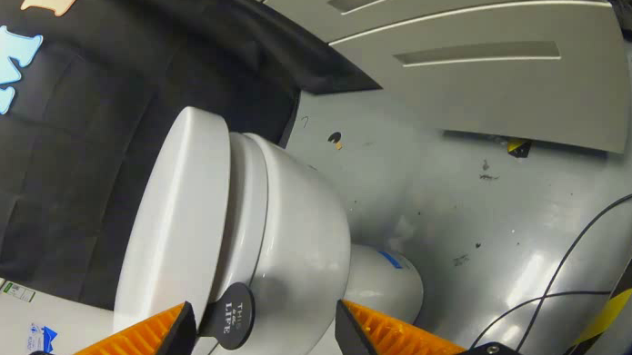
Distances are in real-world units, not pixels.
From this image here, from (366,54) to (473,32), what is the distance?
0.145 m

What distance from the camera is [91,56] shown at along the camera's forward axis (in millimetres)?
751

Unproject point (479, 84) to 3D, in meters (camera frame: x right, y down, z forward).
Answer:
(0.178, -0.112, 0.270)

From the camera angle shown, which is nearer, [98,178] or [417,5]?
[417,5]

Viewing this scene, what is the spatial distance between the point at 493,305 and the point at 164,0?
127.6 centimetres

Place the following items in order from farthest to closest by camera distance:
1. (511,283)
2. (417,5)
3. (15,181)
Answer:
(15,181) > (511,283) > (417,5)

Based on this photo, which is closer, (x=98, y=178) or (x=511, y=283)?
(x=511, y=283)

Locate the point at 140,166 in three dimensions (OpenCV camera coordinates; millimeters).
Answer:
(-579, -45, 868)

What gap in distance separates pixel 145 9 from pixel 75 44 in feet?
1.025

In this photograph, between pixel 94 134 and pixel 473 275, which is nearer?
pixel 473 275

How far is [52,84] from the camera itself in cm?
68.2

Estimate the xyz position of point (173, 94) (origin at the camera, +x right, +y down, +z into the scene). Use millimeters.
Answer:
(-490, -340, 921)

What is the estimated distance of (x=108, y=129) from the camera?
80.5cm

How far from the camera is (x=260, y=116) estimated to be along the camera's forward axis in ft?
3.606

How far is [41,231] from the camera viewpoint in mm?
668

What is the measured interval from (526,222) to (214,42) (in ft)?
3.697

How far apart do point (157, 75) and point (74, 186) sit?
533mm

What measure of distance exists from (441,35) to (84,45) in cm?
113.5

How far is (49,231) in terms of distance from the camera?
0.686m

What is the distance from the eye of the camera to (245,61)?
1039mm

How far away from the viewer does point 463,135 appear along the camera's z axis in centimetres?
47.6

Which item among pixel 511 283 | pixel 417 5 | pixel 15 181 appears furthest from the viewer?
pixel 15 181

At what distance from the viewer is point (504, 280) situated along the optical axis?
321mm
